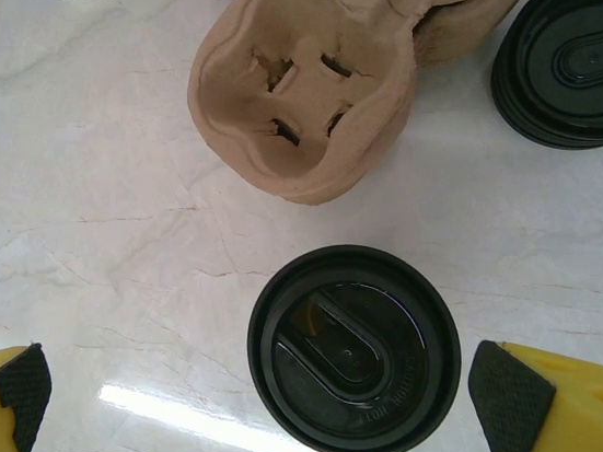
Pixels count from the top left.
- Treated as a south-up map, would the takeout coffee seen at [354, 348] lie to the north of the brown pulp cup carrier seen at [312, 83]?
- Yes.
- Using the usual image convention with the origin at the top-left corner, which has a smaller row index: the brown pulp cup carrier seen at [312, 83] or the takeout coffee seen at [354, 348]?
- The brown pulp cup carrier.
